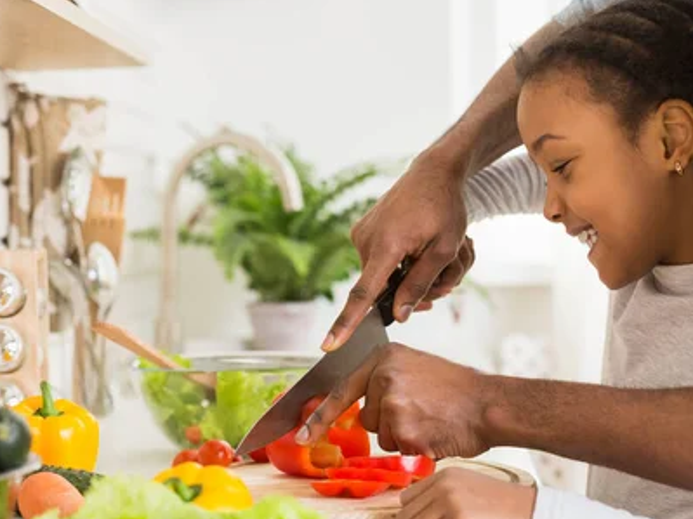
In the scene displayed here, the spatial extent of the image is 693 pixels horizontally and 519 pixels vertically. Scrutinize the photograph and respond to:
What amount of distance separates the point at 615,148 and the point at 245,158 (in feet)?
6.19

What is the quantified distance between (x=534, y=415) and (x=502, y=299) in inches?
85.5

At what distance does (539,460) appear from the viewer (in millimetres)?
3071

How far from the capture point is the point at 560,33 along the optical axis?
4.78 feet

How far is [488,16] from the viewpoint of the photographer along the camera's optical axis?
323cm

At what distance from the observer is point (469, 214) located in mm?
1618

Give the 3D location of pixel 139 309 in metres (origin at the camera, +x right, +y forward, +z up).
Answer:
(-0.52, 2.77, -0.13)

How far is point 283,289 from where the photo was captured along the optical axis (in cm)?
281

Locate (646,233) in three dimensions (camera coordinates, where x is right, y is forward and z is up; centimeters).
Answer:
(35, 125, 3)

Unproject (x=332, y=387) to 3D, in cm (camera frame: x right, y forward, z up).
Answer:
(-2, 130, -15)

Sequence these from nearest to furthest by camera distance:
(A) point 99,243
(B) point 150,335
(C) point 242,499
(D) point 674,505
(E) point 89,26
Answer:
(C) point 242,499, (D) point 674,505, (E) point 89,26, (A) point 99,243, (B) point 150,335

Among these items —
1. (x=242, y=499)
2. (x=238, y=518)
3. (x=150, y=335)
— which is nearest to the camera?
(x=238, y=518)

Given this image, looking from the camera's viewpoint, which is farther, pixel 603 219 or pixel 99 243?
pixel 99 243

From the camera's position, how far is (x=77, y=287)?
1839 millimetres

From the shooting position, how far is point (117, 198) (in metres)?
1.94

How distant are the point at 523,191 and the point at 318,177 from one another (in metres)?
1.52

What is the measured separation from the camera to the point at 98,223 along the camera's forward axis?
6.22 ft

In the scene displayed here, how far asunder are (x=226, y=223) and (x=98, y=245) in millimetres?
910

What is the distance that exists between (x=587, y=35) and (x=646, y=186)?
0.20 metres

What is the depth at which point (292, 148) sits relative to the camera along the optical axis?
2981 millimetres

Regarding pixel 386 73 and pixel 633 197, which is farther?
pixel 386 73

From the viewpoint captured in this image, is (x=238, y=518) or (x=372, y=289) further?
(x=372, y=289)

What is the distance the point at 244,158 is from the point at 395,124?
1.47 feet
